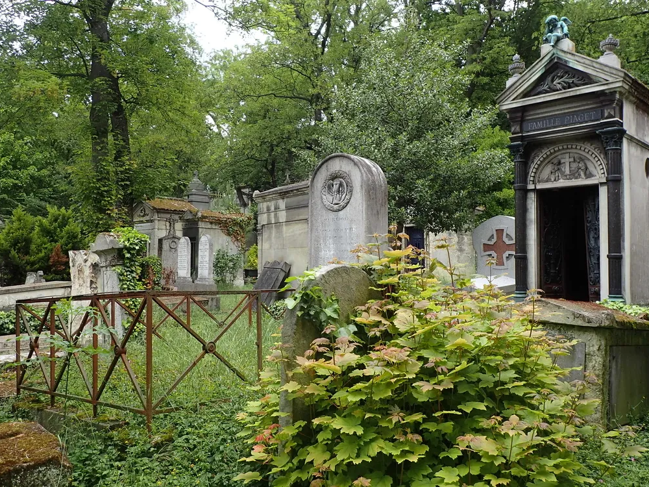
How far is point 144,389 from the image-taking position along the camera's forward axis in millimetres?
5041

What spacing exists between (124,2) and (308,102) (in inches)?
389

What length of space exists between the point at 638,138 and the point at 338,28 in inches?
666

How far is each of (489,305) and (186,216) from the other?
17.8 metres

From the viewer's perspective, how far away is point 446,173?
12.6 metres

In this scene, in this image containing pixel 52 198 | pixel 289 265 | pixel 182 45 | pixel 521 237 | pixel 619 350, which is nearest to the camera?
pixel 619 350

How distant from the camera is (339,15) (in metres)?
22.4

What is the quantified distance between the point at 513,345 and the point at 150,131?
22.6m

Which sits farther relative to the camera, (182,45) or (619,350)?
(182,45)

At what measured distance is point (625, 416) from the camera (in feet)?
14.3

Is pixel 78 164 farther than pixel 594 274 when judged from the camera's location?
Yes

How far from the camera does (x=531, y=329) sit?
3026 millimetres

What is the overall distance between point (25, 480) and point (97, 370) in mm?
1362

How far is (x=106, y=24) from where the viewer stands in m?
14.3

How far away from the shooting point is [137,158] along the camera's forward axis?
17476 mm

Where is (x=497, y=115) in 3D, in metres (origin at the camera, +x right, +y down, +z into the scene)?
(6.73, -4.99, 21.27)

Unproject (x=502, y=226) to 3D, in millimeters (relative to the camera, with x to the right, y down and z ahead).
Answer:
(4920, -477, 15143)

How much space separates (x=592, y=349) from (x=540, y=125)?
518 cm

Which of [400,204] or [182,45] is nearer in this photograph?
[400,204]

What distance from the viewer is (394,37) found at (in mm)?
17466

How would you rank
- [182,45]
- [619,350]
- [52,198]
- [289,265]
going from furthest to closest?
1. [52,198]
2. [182,45]
3. [289,265]
4. [619,350]

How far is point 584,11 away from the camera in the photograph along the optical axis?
20285mm

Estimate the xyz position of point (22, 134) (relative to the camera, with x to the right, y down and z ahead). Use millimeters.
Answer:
(-8075, -2906, 14619)
